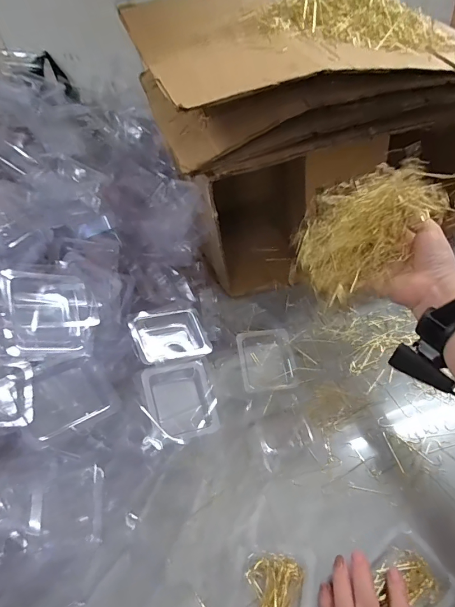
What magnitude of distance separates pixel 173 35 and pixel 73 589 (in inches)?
26.64

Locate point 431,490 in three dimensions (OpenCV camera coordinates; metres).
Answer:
(0.227, 0.209, 0.376)

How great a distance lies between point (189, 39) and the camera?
0.566 m

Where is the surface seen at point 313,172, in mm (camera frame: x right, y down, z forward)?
(142, -205, 636)

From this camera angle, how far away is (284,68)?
0.481m

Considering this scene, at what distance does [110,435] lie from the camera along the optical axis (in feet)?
1.462

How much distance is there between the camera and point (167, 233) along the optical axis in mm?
613

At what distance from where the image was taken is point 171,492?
417mm

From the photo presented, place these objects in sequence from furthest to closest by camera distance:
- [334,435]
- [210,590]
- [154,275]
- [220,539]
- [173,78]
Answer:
[154,275]
[173,78]
[334,435]
[220,539]
[210,590]

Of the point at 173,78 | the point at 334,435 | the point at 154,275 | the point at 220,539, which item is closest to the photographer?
the point at 220,539

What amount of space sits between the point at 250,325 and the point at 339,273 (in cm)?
18.8

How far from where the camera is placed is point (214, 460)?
1.464 ft

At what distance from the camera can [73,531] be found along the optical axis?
38.6 centimetres

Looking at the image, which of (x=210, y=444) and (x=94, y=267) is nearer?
(x=210, y=444)

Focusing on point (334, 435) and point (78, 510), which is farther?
point (334, 435)

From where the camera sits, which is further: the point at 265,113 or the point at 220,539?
the point at 265,113

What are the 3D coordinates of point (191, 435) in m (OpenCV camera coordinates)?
(-0.045, 0.171, 0.472)

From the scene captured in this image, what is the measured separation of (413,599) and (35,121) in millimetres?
765

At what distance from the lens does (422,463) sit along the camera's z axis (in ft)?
1.315

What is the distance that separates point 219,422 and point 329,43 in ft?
1.663

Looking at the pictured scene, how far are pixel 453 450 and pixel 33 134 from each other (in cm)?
71.0

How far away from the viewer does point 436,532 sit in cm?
34.6

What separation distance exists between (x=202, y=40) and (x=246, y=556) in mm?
630
